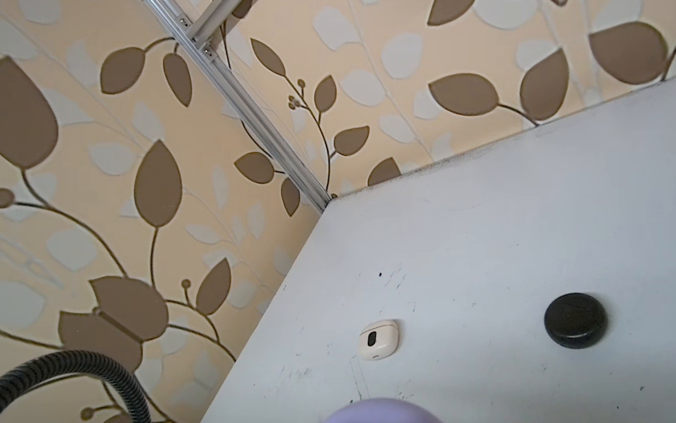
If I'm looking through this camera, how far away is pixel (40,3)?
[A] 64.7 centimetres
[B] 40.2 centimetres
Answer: A
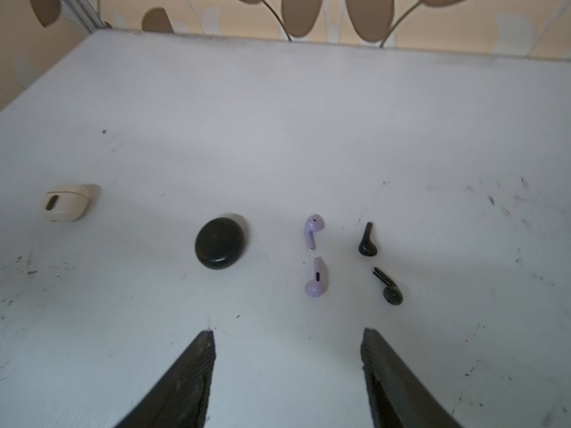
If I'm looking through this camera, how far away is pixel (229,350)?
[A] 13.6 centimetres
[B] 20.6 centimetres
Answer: B
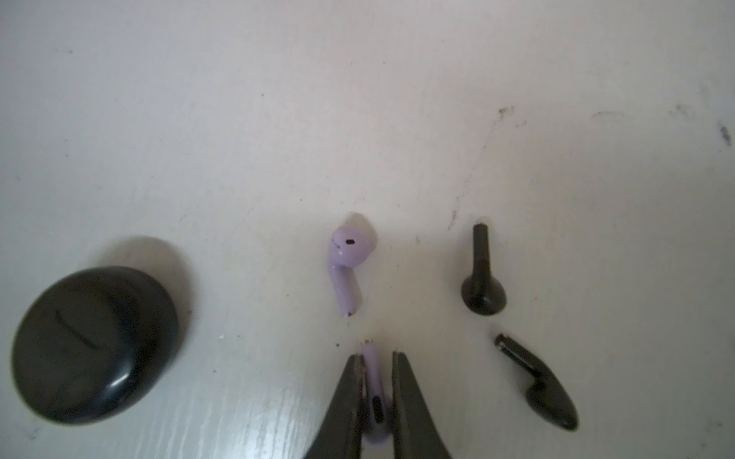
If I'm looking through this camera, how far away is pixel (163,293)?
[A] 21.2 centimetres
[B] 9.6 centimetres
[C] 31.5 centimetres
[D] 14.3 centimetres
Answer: B
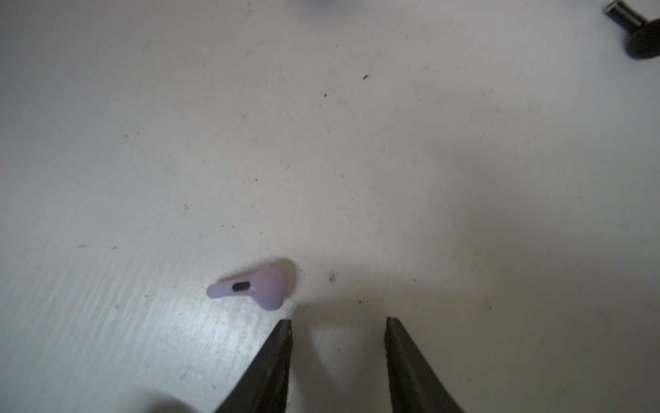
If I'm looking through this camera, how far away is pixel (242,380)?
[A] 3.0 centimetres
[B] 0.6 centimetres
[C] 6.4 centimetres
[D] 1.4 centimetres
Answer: C
